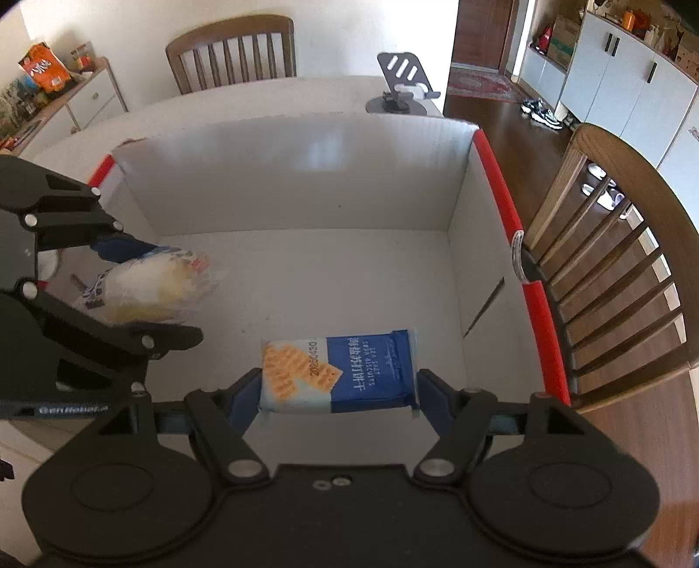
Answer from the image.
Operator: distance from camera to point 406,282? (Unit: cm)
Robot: 24.6 centimeters
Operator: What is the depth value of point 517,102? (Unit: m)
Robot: 1.866 meters
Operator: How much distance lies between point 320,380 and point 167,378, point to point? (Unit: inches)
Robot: 5.7 inches
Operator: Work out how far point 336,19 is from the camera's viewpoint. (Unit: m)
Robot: 0.784 meters
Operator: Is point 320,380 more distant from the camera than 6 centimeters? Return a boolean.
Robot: True
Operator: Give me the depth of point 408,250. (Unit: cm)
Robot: 26.0 centimeters
